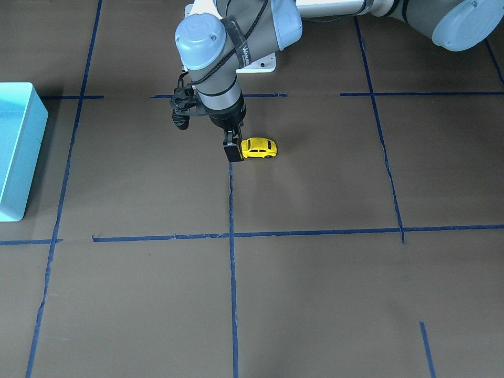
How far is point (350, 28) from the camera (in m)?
1.123
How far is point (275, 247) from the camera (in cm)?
82.5
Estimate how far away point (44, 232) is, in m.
0.816
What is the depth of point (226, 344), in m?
0.739
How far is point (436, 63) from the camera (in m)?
1.075
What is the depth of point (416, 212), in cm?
87.9
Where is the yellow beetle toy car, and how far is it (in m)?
(251, 147), 0.894 m
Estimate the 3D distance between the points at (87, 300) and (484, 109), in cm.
112.1
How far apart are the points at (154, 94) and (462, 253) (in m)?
0.873
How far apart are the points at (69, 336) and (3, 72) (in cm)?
74.0
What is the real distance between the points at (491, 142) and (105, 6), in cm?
118.4
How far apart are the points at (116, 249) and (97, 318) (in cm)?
14.6
